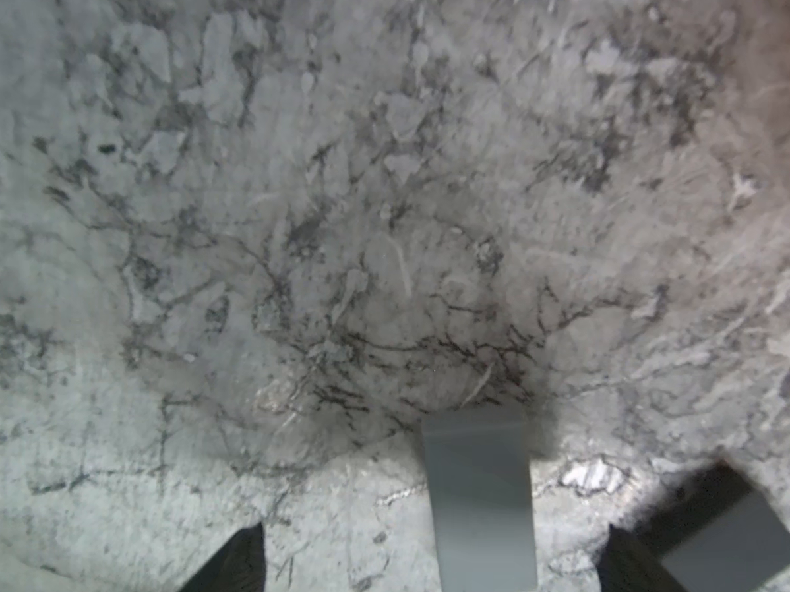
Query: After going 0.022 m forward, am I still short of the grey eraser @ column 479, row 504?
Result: No.
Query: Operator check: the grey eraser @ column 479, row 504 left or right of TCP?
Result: right
